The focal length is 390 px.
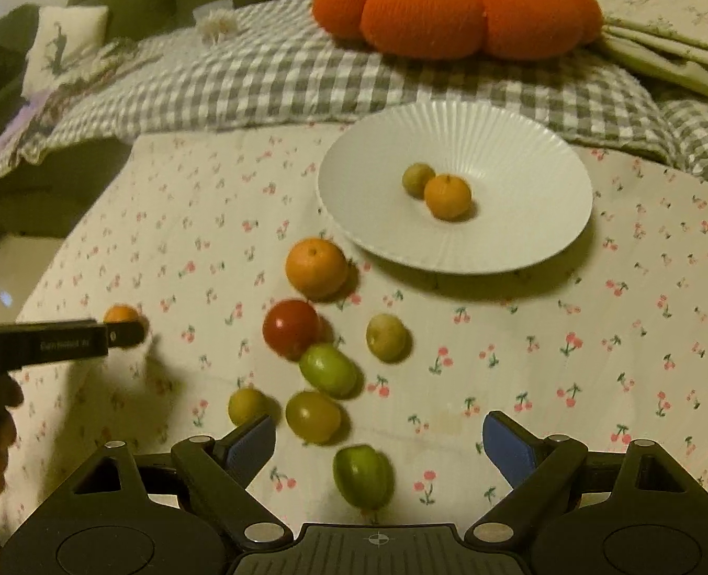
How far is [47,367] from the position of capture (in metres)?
0.287

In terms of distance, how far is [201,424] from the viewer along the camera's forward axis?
234 mm

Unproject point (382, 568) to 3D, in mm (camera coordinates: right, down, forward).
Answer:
(3, 40, 46)

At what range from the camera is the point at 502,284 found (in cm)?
25.9

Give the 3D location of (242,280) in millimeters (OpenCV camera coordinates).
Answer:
(-89, -6, 303)

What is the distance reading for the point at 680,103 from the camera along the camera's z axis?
0.356 meters

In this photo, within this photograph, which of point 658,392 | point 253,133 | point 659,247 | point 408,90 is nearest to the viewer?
point 658,392

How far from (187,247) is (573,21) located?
1.488ft

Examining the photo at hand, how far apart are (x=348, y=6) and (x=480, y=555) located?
1.533 ft

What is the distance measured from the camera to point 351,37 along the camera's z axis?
0.390 meters

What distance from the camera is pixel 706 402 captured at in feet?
0.577

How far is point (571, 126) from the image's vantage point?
1.077 feet

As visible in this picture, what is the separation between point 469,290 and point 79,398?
0.325 m

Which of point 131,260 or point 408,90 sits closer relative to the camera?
point 131,260

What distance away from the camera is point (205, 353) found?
0.876 feet

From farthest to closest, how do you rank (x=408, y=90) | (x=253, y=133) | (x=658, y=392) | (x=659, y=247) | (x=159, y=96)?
(x=159, y=96) → (x=253, y=133) → (x=408, y=90) → (x=659, y=247) → (x=658, y=392)

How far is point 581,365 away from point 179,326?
0.293 m

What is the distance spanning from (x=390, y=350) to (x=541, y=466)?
16.1cm

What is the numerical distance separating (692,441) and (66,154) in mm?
974

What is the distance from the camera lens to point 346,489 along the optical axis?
0.603 ft

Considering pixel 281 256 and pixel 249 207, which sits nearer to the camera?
pixel 281 256

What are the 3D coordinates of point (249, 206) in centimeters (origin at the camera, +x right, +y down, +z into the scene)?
(-9.9, -7.8, 35.6)

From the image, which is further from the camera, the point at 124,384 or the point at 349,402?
the point at 124,384
